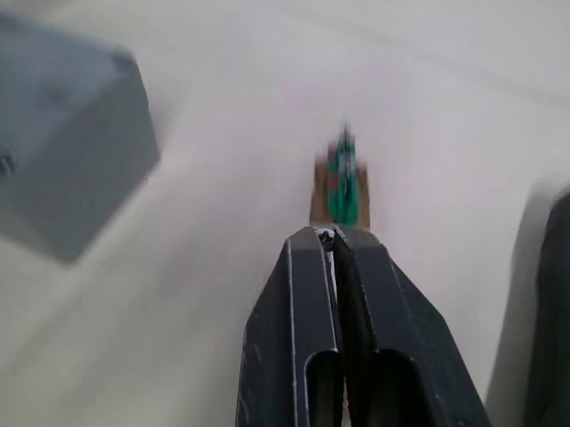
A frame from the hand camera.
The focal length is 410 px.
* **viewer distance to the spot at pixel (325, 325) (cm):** 6.3
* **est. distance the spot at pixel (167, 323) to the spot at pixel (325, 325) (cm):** 9.9
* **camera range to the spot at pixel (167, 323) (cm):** 14.6
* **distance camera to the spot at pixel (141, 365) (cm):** 13.6
